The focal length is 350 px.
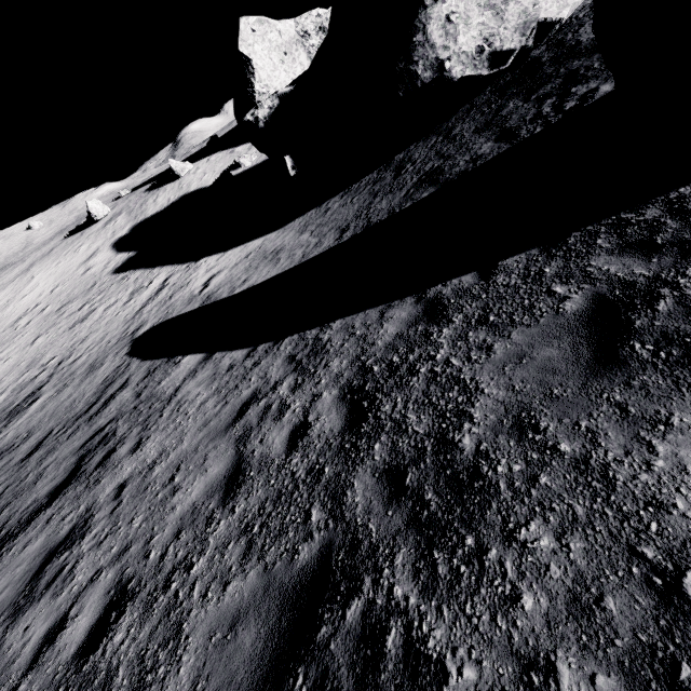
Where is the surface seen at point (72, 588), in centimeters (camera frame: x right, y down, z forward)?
(-403, 360, 511)

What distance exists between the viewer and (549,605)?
2248mm

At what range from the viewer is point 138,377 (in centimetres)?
1145

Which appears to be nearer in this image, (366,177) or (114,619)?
(114,619)

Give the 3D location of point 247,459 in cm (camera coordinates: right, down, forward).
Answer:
(-153, 178, 540)

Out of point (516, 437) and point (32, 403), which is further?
point (32, 403)

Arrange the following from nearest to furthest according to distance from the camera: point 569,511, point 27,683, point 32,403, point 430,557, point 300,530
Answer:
1. point 569,511
2. point 430,557
3. point 300,530
4. point 27,683
5. point 32,403

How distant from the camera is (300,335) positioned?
26.1 ft

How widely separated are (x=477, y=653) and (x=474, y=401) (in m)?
2.21

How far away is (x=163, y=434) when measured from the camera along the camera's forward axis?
760cm

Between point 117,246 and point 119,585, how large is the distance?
98.6ft

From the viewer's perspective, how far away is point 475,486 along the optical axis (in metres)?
3.12

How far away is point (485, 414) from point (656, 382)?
143 centimetres

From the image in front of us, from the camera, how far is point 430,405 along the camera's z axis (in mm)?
4211

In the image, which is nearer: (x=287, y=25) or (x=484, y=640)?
(x=484, y=640)

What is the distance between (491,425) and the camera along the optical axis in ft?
11.5

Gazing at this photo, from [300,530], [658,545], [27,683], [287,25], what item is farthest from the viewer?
[287,25]

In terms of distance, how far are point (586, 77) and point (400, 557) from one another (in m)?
12.7

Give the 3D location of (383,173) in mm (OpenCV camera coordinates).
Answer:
(1626, -7305, 14656)

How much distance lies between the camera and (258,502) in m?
4.56

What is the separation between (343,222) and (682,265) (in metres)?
10.7

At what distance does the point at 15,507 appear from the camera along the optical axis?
27.3 feet

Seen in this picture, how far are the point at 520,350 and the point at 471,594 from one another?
259 centimetres
